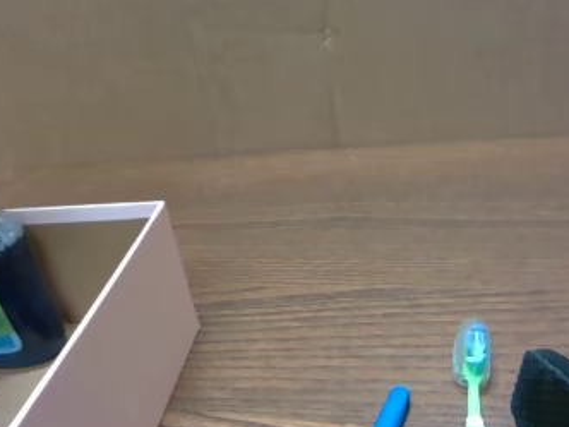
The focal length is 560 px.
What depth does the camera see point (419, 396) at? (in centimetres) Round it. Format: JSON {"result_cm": 32}
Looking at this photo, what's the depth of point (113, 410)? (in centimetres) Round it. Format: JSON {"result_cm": 28}
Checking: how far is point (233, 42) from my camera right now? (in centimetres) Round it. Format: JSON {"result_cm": 59}
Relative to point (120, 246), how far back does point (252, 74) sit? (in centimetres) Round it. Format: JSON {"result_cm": 24}
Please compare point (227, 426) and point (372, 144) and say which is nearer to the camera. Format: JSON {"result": "point (227, 426)"}
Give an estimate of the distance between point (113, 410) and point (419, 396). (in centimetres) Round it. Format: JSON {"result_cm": 17}
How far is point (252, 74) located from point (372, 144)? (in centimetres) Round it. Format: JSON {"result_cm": 15}
